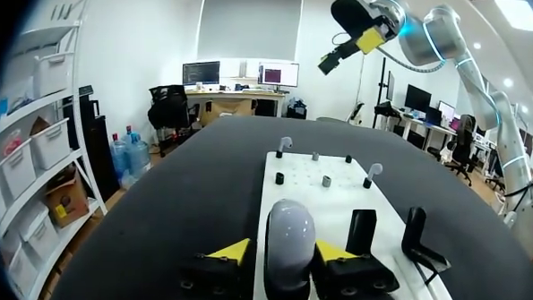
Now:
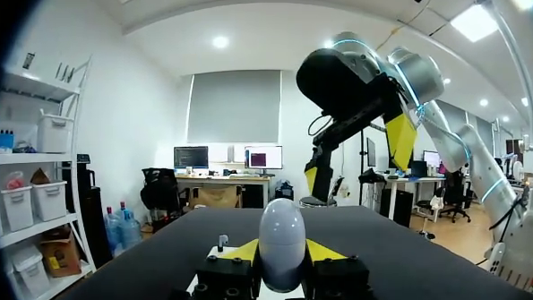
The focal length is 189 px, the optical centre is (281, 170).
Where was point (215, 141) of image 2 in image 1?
[227, 57]
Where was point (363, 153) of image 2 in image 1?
[382, 85]
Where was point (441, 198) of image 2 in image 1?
[451, 151]
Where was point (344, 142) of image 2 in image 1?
[363, 69]
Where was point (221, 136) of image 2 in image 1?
[234, 51]
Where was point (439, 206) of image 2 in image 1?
[448, 158]
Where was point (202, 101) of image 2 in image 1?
[214, 17]
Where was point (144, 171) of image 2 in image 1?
[152, 90]
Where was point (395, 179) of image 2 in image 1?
[410, 119]
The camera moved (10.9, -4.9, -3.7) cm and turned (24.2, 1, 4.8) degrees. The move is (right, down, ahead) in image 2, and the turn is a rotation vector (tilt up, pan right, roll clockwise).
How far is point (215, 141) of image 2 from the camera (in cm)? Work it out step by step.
Match in image 1: (227, 57)
Lens distortion: too large to triangulate
Estimated depth ~ 283.4 cm
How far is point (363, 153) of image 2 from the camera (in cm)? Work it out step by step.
Match in image 1: (382, 85)
Lens distortion: too large to triangulate
Estimated depth ~ 239.7 cm
